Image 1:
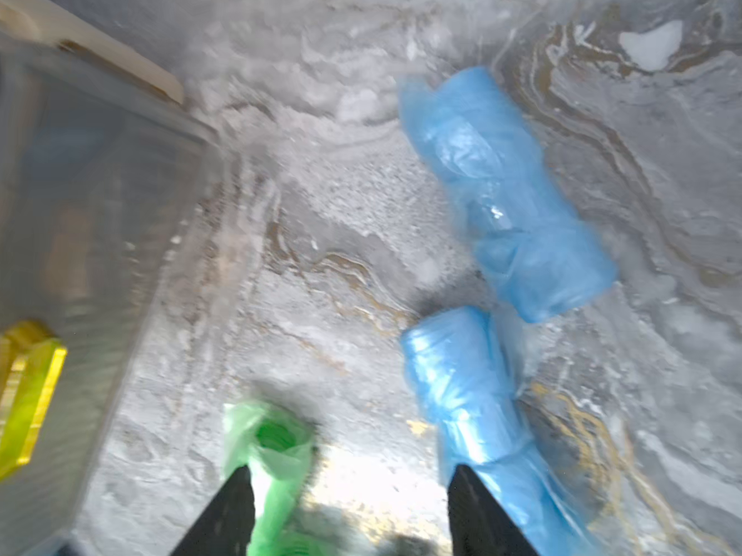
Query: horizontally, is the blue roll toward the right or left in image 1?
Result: Right
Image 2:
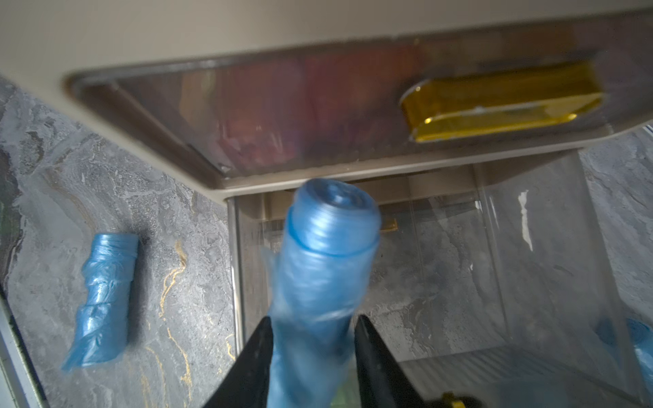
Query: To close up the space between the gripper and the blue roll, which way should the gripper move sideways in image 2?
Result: Left
